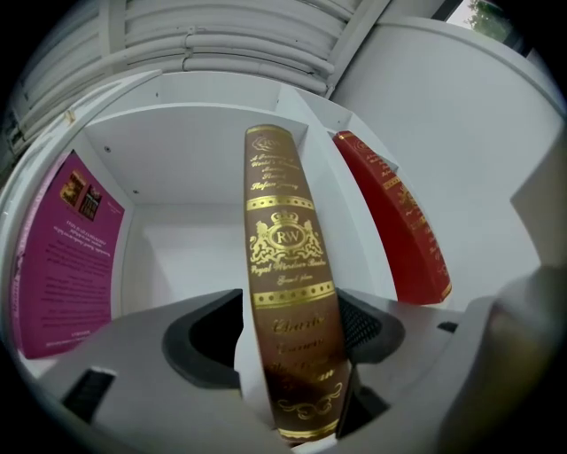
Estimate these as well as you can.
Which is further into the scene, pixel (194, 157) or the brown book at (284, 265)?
pixel (194, 157)

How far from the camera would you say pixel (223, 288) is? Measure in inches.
10.1 in

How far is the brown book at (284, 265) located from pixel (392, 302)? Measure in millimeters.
58 mm

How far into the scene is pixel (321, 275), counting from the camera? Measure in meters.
0.066 m

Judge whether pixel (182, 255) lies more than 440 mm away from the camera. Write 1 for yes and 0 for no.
0

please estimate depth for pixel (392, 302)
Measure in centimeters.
5.1 cm

